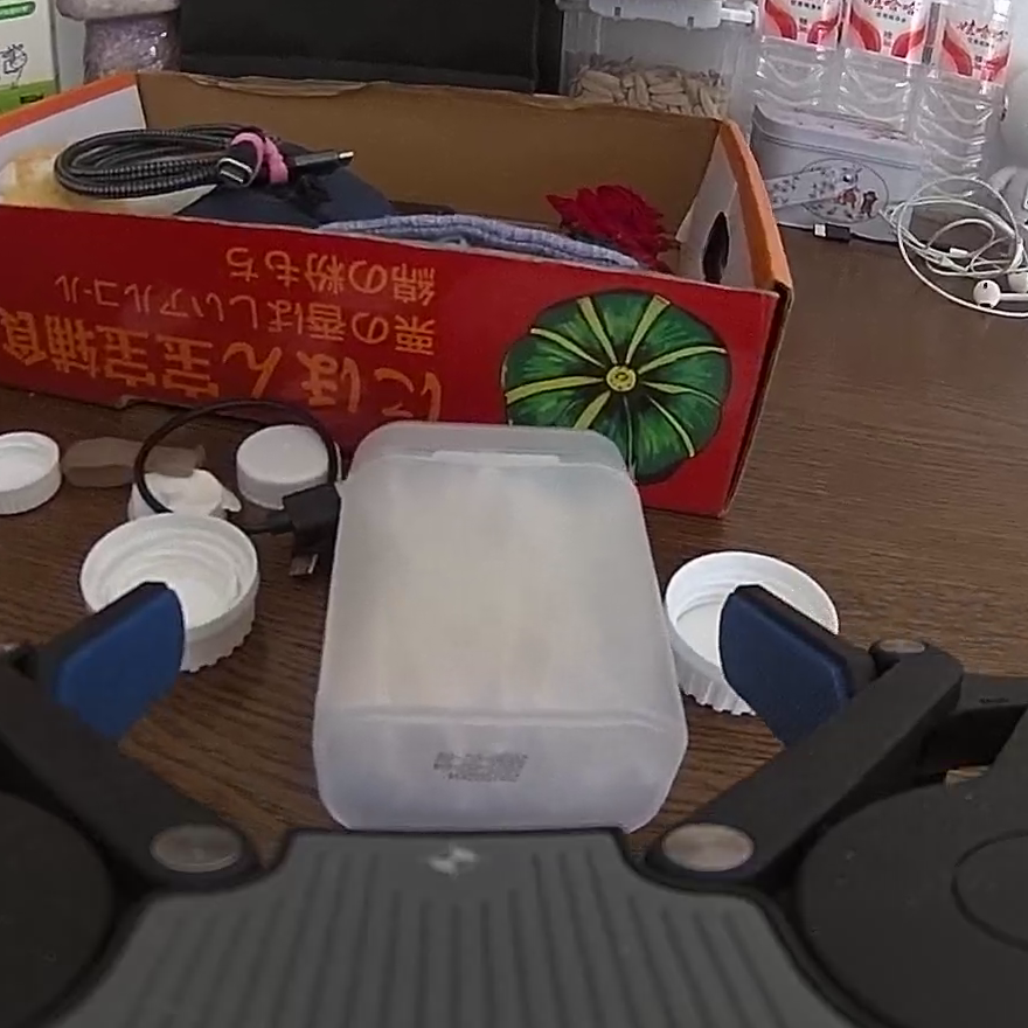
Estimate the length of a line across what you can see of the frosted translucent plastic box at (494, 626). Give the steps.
Actual span ≈ 5.8 cm
Opposite edges: (326, 626), (666, 626)
Span in pixels = 666 − 326 = 340 px
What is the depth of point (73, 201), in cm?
29.6
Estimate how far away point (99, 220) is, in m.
0.231
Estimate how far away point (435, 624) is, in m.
0.141
